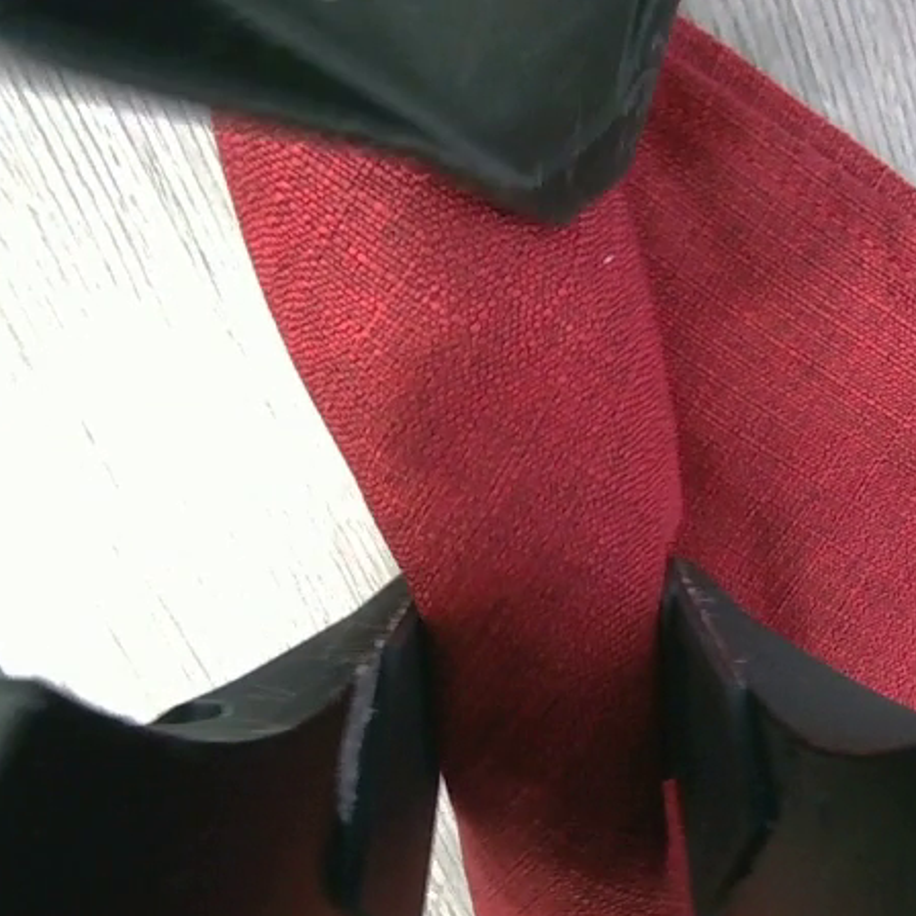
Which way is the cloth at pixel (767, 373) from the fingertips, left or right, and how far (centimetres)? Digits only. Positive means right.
+3.8
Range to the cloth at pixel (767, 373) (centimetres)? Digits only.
14.4
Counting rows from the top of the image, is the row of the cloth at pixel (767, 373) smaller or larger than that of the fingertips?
smaller
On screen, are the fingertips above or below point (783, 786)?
above
